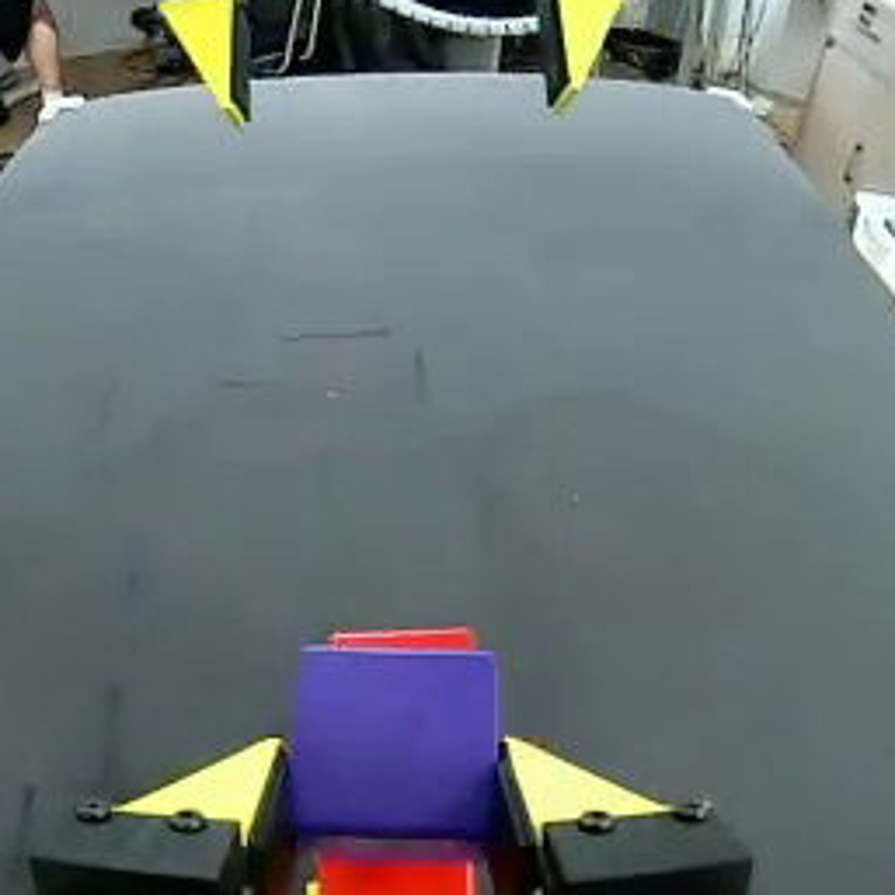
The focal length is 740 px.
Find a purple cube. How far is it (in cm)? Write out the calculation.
Location: (398, 736)
Endpoints: (291, 743), (500, 747)
Size in pixels = sqrt((500 - 291)^2 + (747 - 743)^2) = 209 px
True size: about 3.0 cm
Distance = focal length * true size / size in pixels = 740 * 3.0 / 209 = 10.6 cm
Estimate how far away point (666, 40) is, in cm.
211.1
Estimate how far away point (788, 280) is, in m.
0.424
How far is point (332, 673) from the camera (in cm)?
10.9
